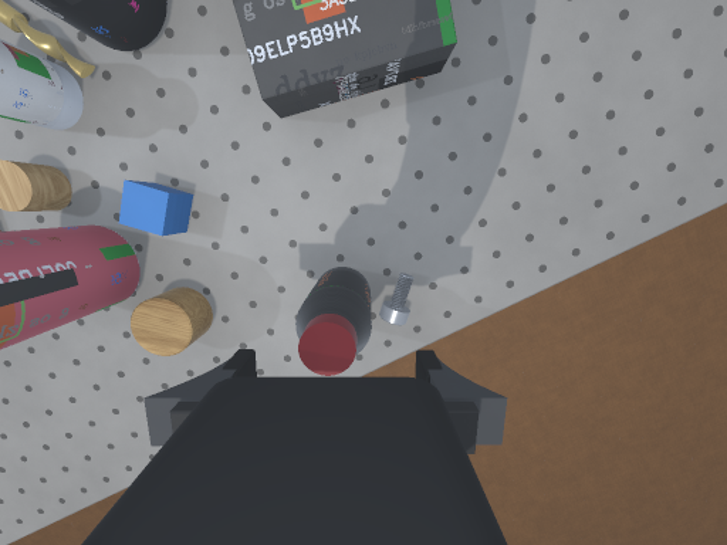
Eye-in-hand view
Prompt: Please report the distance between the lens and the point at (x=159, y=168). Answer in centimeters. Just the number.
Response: 23.6

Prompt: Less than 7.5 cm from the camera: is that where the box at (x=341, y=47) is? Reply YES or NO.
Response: NO.

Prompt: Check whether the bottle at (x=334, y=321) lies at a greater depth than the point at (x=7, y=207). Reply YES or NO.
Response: NO.

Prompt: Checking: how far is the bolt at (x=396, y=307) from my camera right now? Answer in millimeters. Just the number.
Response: 241

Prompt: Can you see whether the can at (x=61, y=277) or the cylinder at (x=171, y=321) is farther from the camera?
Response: cylinder

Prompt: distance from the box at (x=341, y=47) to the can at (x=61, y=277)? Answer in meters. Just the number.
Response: 0.217

